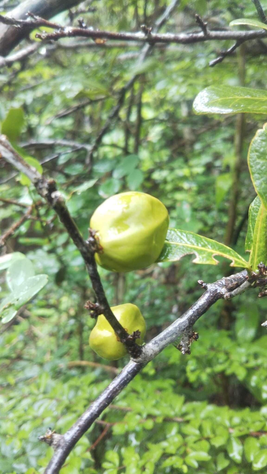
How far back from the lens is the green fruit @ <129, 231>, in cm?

14.4cm

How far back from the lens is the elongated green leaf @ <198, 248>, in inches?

6.8in

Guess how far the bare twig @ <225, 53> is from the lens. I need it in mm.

233mm

